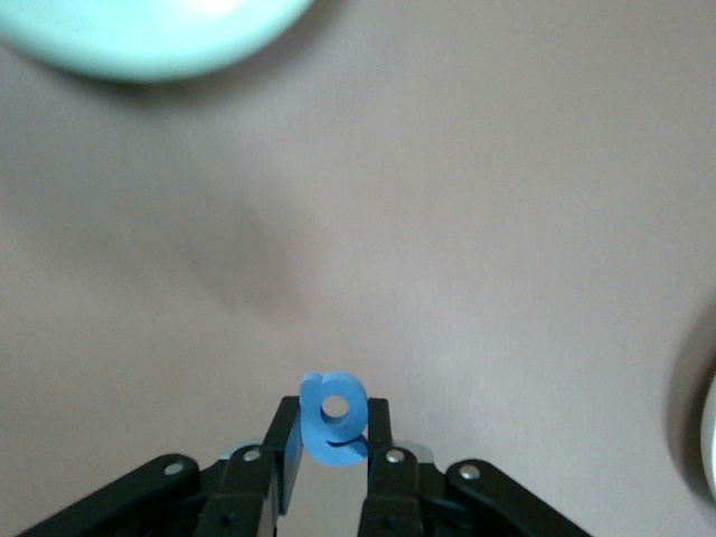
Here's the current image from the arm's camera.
Operator: Given the spot at pixel (72, 36) and the spot at pixel (492, 462), return the one farther from the camera. Answer in a sentence.
Robot: The spot at pixel (492, 462) is further.
Operator: What is the distance between the spot at pixel (361, 342) and the spot at pixel (487, 188), measured point to point? Tell me briefly.
Robot: Close to 11.0 cm.
Operator: So how far away from us is the spot at pixel (203, 204) in this picture? Tell me briefly.
Robot: Depth: 22.2 cm.
Operator: What is the depth value of the spot at pixel (361, 342)? Tell me briefly.
Robot: Roughly 24.4 cm from the viewpoint.
Operator: The spot at pixel (487, 188) is less than 55 cm from camera, true? Write 1 for yes and 0 for no.
Robot: 1
Operator: Find the distance between the spot at pixel (535, 120) and the camera. Answer in a sentence.
Robot: I'd say 23.5 cm.
